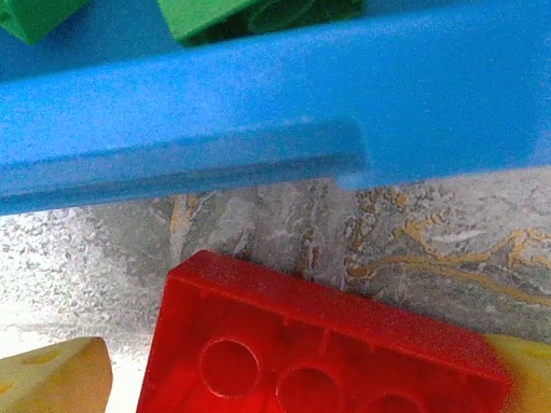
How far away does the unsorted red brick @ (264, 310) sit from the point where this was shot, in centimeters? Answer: Estimated at 8.2 cm.
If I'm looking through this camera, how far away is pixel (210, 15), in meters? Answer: About 0.060 m from the camera.
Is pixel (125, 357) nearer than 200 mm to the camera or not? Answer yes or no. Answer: yes
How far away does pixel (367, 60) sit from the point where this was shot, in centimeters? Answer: That's 3.5 cm.
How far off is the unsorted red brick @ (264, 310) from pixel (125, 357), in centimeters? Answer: They're about 5.0 cm apart.
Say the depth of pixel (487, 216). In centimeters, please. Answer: It's 9.0 cm away.
